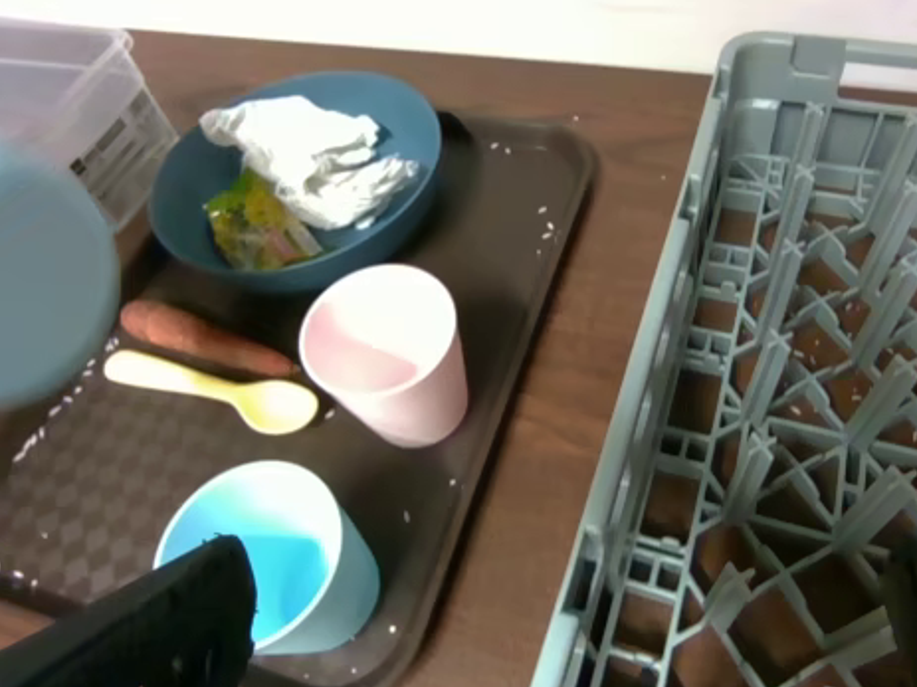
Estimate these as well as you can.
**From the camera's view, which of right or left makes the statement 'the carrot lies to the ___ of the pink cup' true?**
Left.

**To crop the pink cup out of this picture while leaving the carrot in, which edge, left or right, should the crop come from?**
Right.

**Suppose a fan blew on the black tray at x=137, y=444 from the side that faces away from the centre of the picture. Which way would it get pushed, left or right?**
Right.

